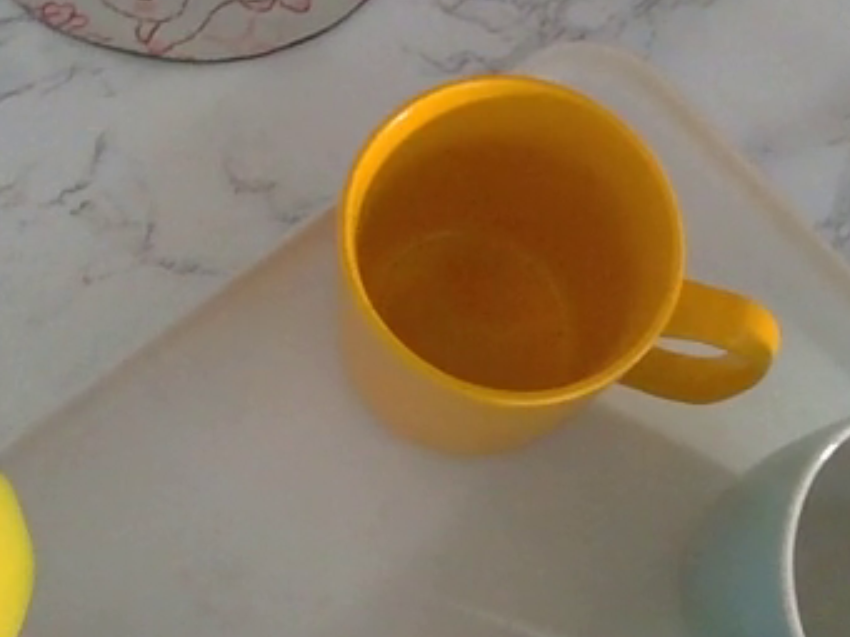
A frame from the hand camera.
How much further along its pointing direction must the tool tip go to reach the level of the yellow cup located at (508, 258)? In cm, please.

Approx. 20.2 cm.

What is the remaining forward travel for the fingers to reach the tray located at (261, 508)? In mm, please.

Approx. 139 mm.

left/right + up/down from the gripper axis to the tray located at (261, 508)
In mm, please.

76 mm to the left, 141 mm down.

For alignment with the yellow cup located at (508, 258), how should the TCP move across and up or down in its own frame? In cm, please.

0.5 cm to the left, 9.3 cm down.

